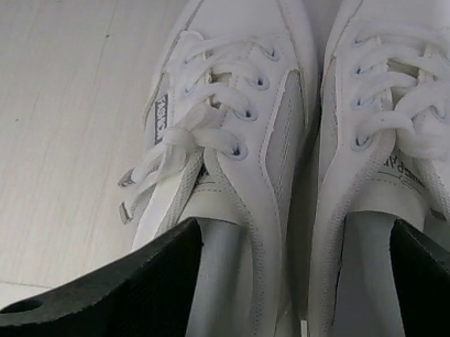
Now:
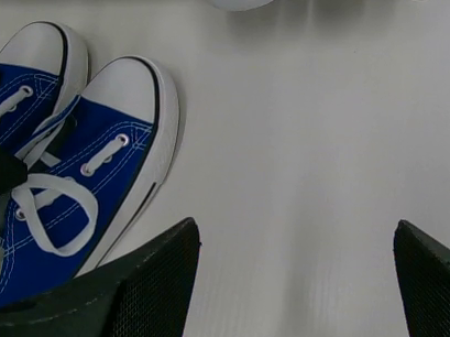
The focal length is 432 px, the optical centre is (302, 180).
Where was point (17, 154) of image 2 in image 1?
moved
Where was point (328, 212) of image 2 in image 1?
out of view
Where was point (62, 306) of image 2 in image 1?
on the gripper
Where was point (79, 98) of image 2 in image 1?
out of view
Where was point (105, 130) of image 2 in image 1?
out of view
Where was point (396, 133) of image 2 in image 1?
out of view
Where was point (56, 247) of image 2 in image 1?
out of view
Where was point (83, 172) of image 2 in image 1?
out of view
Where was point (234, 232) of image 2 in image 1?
out of view
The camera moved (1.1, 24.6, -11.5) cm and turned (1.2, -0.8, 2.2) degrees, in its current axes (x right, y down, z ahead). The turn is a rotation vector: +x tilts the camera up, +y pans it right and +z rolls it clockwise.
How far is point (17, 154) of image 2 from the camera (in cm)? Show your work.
In image 1: it moved, so can't triangulate
Estimated depth ~ 30.6 cm
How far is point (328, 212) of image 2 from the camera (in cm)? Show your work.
In image 1: out of view, so can't triangulate
Estimated depth ~ 31.9 cm
